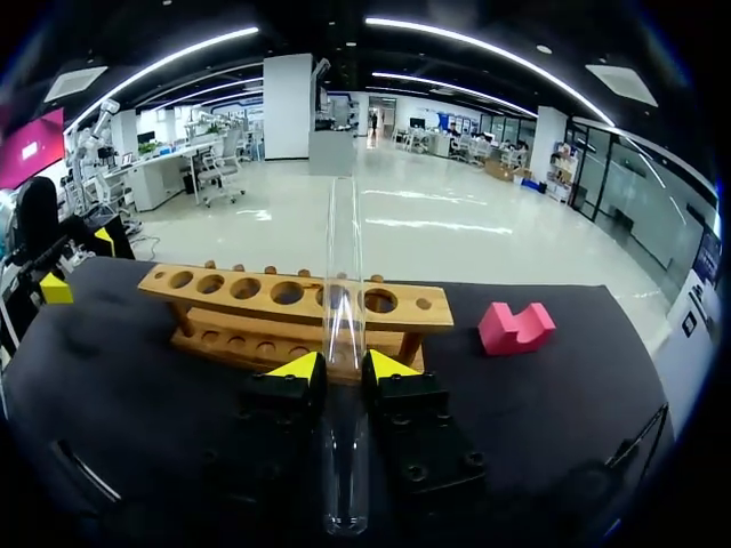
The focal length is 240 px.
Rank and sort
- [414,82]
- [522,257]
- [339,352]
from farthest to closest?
1. [414,82]
2. [522,257]
3. [339,352]

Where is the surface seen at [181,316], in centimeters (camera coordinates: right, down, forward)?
(-15.4, 4.7, 17.7)

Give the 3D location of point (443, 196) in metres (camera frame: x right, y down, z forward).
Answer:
(1.305, -0.963, 3.108)

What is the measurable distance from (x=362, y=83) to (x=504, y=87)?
11.443 feet

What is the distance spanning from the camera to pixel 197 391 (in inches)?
6.18

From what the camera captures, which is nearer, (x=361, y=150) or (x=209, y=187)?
(x=209, y=187)

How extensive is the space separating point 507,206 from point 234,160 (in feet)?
13.13

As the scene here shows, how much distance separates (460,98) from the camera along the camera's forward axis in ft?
15.87

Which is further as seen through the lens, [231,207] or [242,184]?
[242,184]

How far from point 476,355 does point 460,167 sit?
231.64 inches

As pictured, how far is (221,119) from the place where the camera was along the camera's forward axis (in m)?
3.36

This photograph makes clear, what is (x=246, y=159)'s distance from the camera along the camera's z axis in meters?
4.53

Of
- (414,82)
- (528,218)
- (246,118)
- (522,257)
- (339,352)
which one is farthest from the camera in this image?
(414,82)

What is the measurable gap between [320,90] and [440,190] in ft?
11.08

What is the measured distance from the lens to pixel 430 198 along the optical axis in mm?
3050

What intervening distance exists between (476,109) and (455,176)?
3.09 metres

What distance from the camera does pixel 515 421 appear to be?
0.461 feet

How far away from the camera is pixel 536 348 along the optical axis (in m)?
0.20

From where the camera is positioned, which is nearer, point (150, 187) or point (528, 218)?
point (150, 187)

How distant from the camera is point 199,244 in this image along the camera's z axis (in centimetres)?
183.8

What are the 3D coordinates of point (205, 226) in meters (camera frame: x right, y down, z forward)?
(-1.485, -0.400, 2.130)

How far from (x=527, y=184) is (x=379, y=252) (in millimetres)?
4994

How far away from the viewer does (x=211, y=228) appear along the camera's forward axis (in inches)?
81.89
